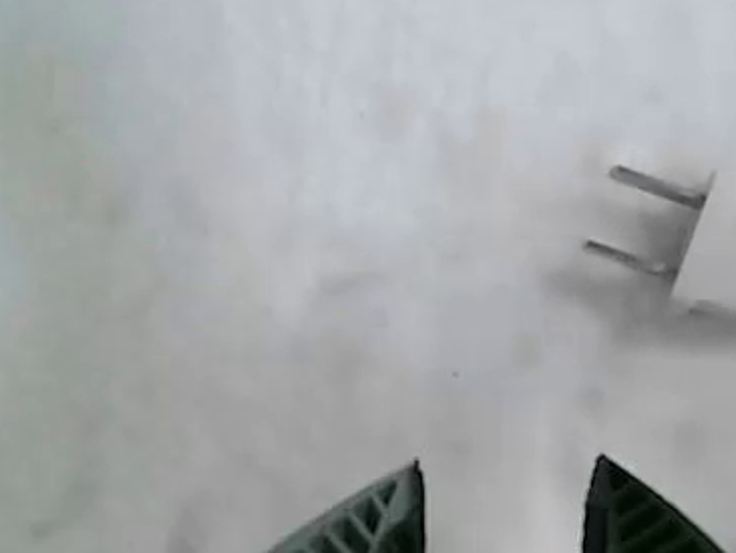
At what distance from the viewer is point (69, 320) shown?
0.155 m

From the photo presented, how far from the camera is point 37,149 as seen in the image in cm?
15.8

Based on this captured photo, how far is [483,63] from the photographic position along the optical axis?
14.1 centimetres

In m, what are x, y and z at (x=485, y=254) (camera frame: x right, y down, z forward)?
(0.018, -0.003, 0.140)

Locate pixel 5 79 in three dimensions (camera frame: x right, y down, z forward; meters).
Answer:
(-0.060, -0.032, 0.160)

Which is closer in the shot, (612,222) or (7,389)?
(612,222)

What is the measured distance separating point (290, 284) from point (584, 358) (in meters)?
0.047

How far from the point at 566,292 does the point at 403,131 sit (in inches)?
1.40

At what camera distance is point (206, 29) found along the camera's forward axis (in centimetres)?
15.2

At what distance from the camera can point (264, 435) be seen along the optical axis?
0.147 metres

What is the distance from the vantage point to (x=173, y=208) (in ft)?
0.499

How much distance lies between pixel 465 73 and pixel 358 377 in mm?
50

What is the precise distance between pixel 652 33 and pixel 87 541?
12.0 cm

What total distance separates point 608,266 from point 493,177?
0.022 meters

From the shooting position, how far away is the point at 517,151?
139 mm

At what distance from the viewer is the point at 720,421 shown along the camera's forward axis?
0.429ft

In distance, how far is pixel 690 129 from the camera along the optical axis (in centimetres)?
13.4

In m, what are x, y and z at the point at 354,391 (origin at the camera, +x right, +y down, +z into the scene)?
(-0.002, 0.018, 0.144)

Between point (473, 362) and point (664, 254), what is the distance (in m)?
0.033
